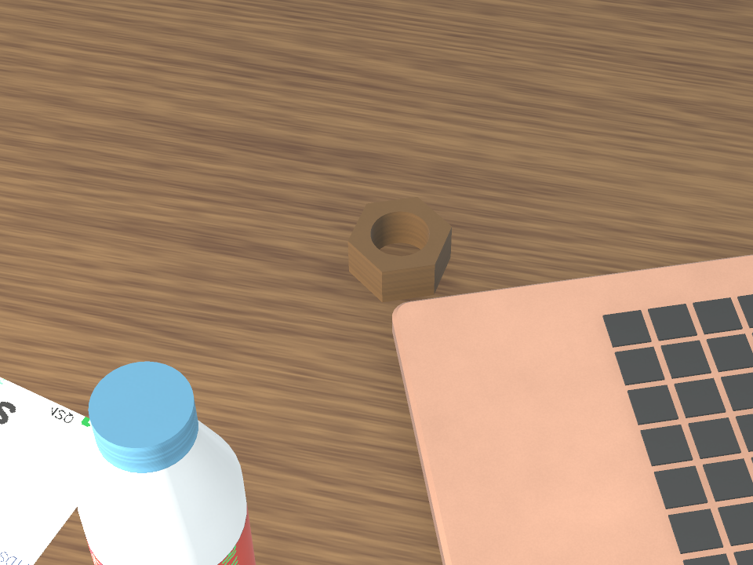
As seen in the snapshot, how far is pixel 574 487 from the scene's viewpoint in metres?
0.579

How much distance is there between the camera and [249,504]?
59.0 centimetres

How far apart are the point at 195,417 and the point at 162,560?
0.157 feet

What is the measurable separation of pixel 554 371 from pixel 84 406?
18.9 centimetres

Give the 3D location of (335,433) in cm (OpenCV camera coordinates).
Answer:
(-1.6, 6.0, 61.0)

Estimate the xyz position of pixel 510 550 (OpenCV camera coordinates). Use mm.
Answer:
(49, 98, 563)

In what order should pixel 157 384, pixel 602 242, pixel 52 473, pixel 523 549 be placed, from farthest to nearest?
pixel 602 242, pixel 52 473, pixel 523 549, pixel 157 384

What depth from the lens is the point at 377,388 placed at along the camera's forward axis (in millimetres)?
624

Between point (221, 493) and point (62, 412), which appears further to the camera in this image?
point (62, 412)

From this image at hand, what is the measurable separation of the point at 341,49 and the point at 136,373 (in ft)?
1.112

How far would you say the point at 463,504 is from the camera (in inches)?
22.64

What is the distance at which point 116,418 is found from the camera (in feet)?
1.434

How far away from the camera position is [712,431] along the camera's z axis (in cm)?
59.4

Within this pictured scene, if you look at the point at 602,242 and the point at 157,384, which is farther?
the point at 602,242

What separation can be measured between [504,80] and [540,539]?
25.6cm

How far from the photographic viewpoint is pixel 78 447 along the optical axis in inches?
23.90

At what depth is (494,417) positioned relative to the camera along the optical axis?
60.0cm

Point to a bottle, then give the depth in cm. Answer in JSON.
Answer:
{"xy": [159, 477], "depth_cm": 44.6}
